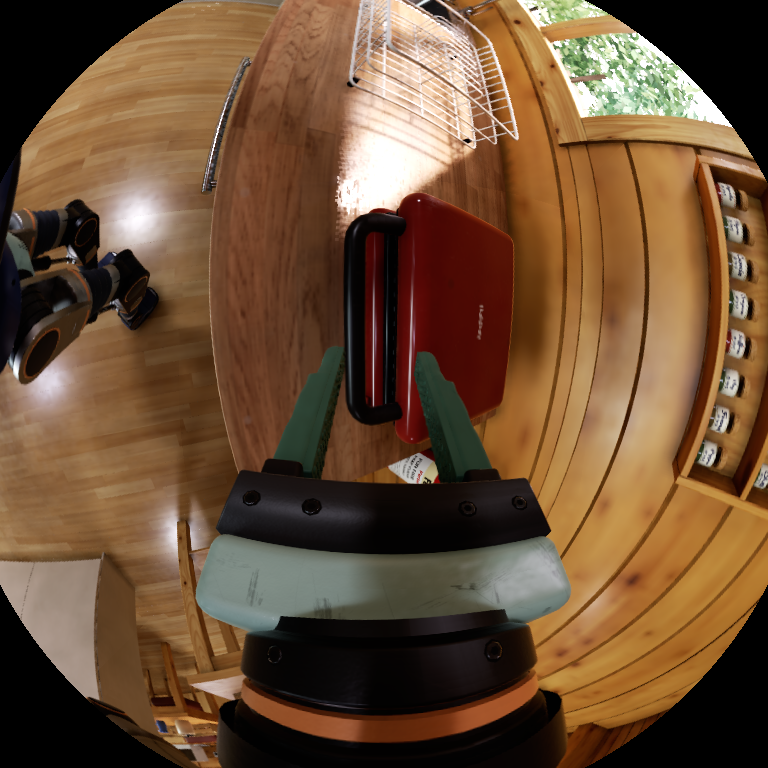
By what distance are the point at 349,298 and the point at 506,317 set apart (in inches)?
10.03

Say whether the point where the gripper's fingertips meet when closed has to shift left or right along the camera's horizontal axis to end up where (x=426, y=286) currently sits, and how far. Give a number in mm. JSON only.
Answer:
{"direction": "right", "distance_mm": 46}

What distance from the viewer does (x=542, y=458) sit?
1.856 feet

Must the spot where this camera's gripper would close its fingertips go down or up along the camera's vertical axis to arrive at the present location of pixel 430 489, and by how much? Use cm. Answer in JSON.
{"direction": "down", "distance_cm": 4.1}

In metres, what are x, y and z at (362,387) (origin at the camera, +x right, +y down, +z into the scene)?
(-0.022, 0.004, 0.263)

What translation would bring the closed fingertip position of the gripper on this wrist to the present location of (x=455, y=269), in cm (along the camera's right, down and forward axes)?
(8.3, -11.5, 10.1)

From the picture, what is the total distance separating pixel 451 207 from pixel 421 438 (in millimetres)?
277

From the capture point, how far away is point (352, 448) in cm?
39.7

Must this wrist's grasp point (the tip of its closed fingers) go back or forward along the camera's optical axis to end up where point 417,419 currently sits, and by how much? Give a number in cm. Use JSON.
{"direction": "forward", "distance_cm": 12.5}

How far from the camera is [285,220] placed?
252mm

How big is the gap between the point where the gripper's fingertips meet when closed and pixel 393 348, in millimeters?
162

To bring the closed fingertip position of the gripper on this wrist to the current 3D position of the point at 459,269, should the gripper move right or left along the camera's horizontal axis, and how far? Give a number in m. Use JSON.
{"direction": "right", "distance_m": 0.089}

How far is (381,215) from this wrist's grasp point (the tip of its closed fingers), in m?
0.161

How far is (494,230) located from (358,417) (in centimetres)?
31.3

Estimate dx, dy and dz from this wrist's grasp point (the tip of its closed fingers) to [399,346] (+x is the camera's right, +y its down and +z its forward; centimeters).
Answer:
(1.9, -2.6, 11.7)

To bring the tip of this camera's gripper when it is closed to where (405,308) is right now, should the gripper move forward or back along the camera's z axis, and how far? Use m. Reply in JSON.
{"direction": "forward", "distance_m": 0.097}

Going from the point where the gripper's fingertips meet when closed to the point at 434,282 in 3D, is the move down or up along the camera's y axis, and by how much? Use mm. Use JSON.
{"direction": "up", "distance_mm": 91}

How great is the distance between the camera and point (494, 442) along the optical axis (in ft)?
2.251

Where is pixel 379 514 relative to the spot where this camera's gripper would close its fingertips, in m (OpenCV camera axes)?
(0.001, 0.044, -0.114)

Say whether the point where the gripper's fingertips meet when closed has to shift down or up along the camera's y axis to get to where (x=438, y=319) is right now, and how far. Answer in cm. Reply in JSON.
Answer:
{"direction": "up", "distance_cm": 5.4}
